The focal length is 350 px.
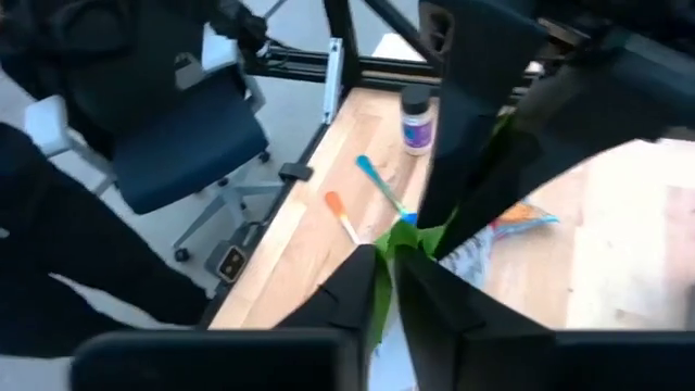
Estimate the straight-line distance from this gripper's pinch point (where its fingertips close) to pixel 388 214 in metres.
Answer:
0.420

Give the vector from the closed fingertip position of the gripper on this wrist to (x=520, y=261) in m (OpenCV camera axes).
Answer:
(0.209, 0.063, 0.338)

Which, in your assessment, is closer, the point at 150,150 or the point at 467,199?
the point at 467,199

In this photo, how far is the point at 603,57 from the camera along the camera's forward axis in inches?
3.15

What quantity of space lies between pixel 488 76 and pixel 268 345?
0.270 ft

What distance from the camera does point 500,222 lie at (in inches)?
17.55

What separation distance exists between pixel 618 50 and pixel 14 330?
1.028 m

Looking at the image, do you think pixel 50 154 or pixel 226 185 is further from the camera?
pixel 226 185

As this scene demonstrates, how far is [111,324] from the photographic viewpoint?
3.105 ft

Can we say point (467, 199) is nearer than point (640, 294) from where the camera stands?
Yes

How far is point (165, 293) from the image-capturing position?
1.032 metres

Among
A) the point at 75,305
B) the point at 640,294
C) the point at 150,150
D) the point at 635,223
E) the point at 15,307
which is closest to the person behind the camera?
the point at 640,294

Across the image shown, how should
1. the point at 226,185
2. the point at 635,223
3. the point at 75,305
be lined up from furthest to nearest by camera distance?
1. the point at 226,185
2. the point at 75,305
3. the point at 635,223

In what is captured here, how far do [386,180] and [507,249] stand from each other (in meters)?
0.205

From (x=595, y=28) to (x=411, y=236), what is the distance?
71mm

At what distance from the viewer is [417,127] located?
0.528 meters

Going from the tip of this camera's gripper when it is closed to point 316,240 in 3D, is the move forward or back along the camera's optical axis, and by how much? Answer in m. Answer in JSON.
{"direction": "forward", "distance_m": 0.416}

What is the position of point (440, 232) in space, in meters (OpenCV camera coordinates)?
(0.029, 0.011, 0.111)

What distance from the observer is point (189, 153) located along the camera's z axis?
1.162m

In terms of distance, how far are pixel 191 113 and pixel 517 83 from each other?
1.386 m

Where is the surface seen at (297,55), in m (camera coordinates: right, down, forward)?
(-0.118, -0.320, 0.792)

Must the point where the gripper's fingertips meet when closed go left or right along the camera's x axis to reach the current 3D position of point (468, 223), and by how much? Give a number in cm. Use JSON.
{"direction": "right", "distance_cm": 2.6}

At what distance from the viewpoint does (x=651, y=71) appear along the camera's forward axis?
0.242 ft

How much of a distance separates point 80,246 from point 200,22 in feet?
2.727

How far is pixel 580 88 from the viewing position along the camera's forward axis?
0.269 ft

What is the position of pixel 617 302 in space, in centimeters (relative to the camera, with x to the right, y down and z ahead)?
(30.8, 12.0, 39.9)

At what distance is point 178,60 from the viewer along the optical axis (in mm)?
1278
